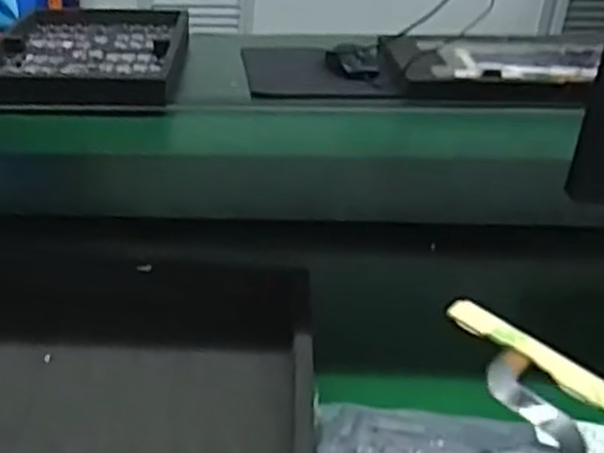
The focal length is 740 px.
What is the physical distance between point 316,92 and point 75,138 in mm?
342

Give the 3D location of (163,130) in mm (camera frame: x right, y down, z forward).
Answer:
(-188, -129, 978)

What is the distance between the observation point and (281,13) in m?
2.846

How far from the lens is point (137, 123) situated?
0.977 meters

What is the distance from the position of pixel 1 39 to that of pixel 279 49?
446 millimetres

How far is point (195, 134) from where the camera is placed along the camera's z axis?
0.977 m

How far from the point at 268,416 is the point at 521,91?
74.4 cm

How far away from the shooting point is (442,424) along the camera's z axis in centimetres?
42.9

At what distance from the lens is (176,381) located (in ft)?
1.595

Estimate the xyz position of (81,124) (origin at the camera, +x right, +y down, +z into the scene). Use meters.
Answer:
(-0.301, -0.139, 0.968)

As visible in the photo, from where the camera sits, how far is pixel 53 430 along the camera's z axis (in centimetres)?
44.6

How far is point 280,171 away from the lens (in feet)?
3.176

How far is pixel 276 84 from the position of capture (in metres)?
1.080

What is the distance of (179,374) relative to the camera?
0.491m

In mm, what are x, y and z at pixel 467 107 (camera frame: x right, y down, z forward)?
(208, -155, 1039)

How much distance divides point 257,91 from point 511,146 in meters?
0.339
